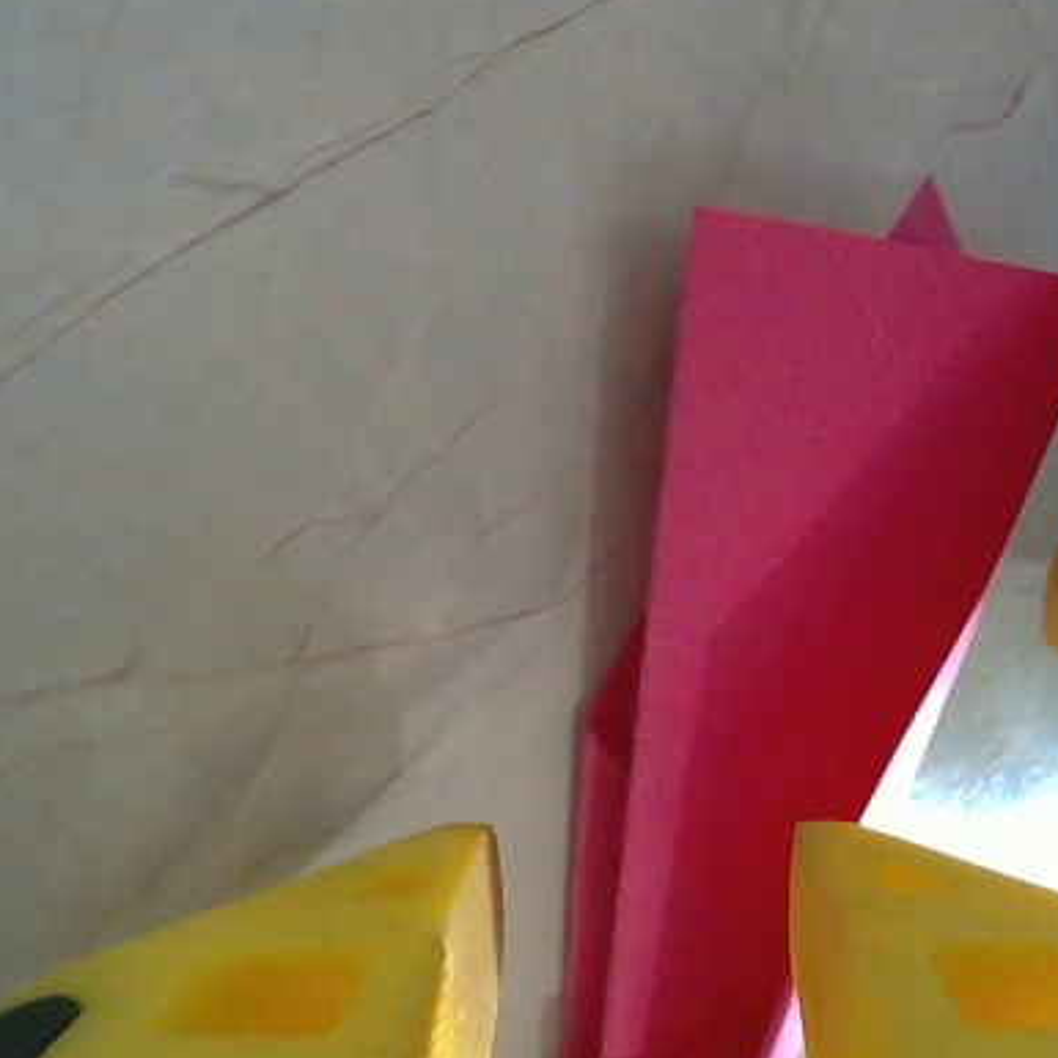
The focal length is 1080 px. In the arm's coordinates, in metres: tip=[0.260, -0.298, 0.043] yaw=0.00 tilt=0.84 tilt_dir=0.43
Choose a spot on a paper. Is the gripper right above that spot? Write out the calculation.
Paper: at (875, 388)
Going straight down, the gripper lands at: (465, 794)
Gap right in the image ≈ 0.051 m
Gap up in the image ≈ 0.040 m
Image right, in the arm's axes = (cos(yaw), sin(yaw)) = (cos(0.00), sin(0.00)) = (1.000, 0.000)
Image up, in the arm's axes = (-sin(yaw), cos(yaw)) = (0.000, 1.000)
Move = gap right * image right + gap up * image up = 0.051 * (1.000, 0.000) + 0.040 * (0.000, 1.000) = (0.051, 0.040) m
New position = tip + move = (0.260, -0.298) + (0.051, 0.040) = (0.311, -0.258) m
Distance to move = sqrt(0.051^2 + 0.040^2) = 0.065 m
Lined up (within 0.02 m)? 0.065 >= 0.02, so no
